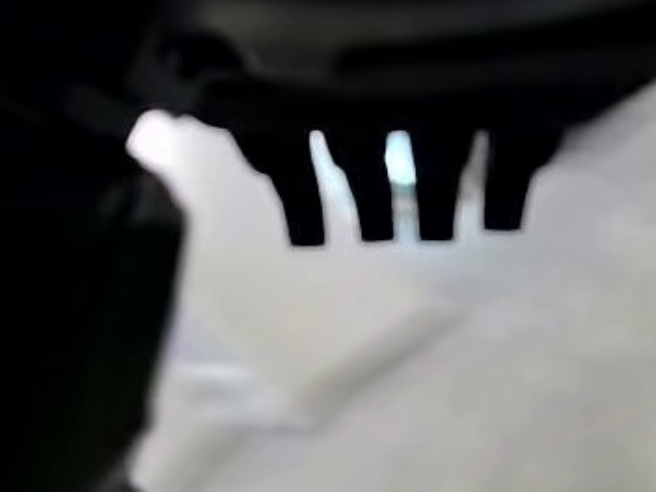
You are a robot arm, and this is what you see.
[request] Taking depth into account, what's the distance between the spot at (196, 86) and the spot at (88, 429)? I need it in cm. Answer in JSON.
[reply] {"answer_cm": 5.1}
[request] Taking depth into account, what's the distance between the spot at (84, 423) and the spot at (148, 390)? I need it in cm. Answer in JSON.
[reply] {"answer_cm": 0.9}
[request] Taking depth into account, what's the distance between the spot at (116, 474) and the spot at (327, 84)? I need it in cm. Answer in JSON.
[reply] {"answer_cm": 7.0}
